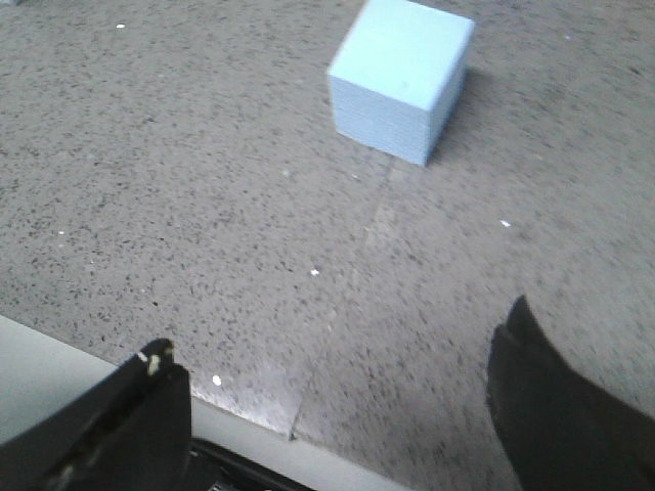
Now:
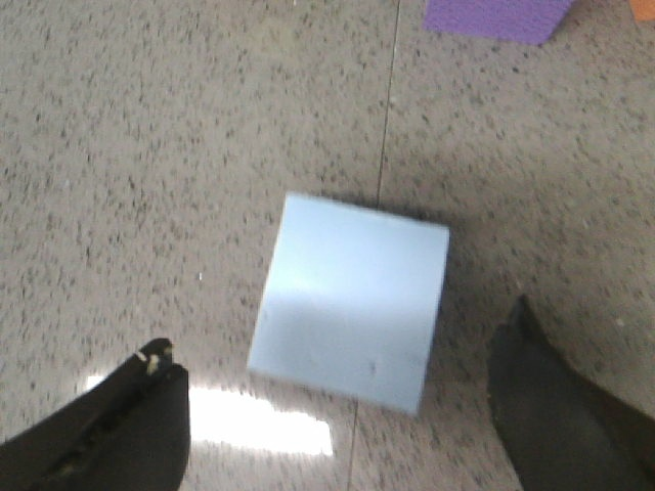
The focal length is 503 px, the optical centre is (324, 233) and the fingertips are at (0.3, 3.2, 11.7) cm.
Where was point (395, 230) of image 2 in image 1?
[437, 16]
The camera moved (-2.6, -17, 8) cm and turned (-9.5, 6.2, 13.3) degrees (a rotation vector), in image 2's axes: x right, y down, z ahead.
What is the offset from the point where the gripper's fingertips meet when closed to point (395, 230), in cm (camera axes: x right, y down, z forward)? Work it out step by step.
In image 1: (437, 16)
Lens distortion: small
Without the rotation = (437, 16) rotated by (9.5, -6.2, -13.3) degrees = (322, -103)
Shift in y = -103 - 230 = -333 px
Pixels from centre = -103 - 233 = -336 px
Depth = (focal length * move down - pixels from centre * move ahead) / shift = (503 * (-17) - (-336) * 8) / (-333) = (-8551 - (-2688)) / (-333) = -5863 / (-333) = 17.6 cm
Right of the camera = (x - centre x) * depth / focal length = (395 - 324) * 17.6 / 503 = 2.5 cm
Down from the camera = (y - centre y) * depth / focal length = (230 - 233) * 17.6 / 503 = -0.1 cm
From the fingertips = (right, down, depth) - fingertips = (2.5, -0.1, 17.6) - (0.3, 3.2, 11.7) = (2.2, -3.3, 5.9) cm
Between the fingers? no
